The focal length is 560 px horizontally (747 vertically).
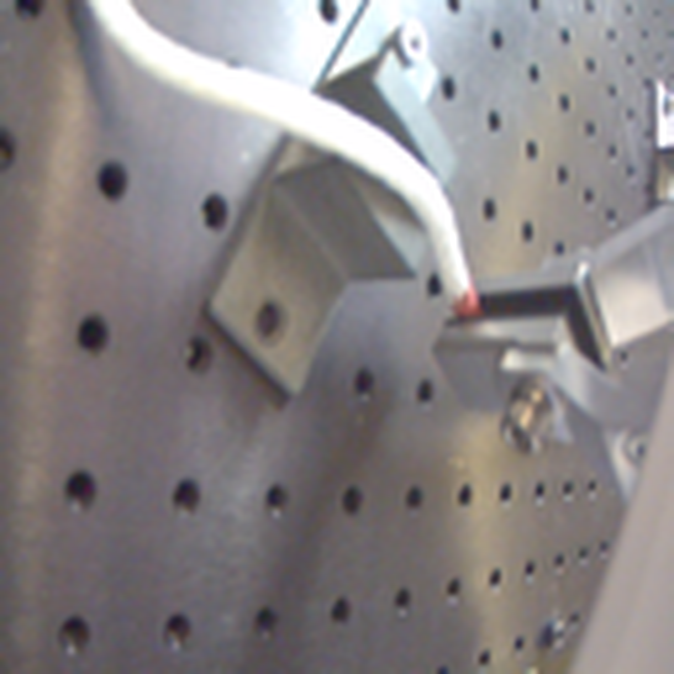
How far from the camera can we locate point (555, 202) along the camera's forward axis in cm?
21.6

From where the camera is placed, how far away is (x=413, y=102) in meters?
0.123

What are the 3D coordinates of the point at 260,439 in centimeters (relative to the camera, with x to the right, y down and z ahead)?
(-2.0, 1.8, 13.3)

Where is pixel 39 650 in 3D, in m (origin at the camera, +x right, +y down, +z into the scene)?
(-0.065, 0.050, 0.100)

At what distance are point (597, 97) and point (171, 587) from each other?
0.244 m

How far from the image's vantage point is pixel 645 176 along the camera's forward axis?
282 millimetres

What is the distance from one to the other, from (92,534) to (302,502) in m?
0.055

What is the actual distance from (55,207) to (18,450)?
38 millimetres

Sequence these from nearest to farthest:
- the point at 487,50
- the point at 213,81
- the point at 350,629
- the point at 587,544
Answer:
the point at 213,81, the point at 350,629, the point at 487,50, the point at 587,544

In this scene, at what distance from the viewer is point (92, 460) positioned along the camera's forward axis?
108mm

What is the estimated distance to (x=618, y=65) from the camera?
259 millimetres

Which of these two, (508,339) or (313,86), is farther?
(313,86)

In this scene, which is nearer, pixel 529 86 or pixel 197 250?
pixel 197 250

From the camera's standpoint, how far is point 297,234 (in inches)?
5.27

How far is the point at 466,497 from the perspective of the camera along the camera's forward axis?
0.618 ft

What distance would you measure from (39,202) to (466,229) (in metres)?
0.130

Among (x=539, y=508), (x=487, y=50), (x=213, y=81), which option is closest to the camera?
(x=213, y=81)

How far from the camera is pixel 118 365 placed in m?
0.111

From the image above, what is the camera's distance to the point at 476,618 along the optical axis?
0.193 metres

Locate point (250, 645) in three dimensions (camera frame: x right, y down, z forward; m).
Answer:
(-0.024, 0.059, 0.133)

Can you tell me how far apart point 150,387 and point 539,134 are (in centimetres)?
16.7

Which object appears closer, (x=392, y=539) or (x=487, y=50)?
(x=392, y=539)

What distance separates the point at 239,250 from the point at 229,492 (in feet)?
0.141
